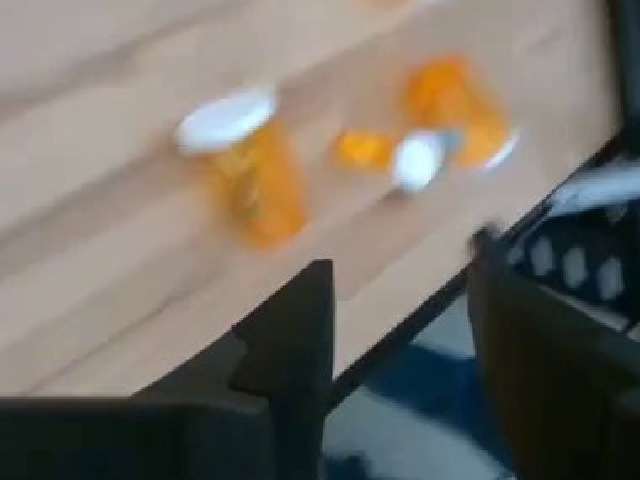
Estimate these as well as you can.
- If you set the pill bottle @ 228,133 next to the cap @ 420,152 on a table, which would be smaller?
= cap
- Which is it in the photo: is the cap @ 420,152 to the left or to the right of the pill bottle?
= right
